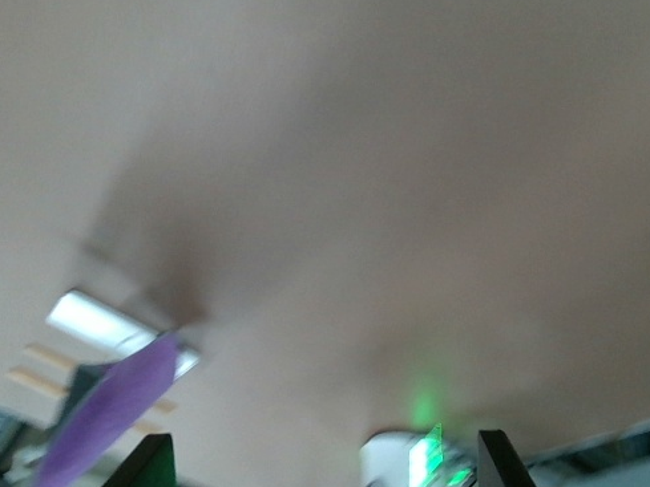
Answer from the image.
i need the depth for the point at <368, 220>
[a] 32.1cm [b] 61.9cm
b
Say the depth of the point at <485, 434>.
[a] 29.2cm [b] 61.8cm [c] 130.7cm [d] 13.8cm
d
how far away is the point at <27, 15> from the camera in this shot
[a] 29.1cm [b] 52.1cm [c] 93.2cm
b
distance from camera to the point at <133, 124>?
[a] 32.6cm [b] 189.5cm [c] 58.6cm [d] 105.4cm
c
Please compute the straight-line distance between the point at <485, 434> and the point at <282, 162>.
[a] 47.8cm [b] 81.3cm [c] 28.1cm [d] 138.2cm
a
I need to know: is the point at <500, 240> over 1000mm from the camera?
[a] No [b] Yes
a
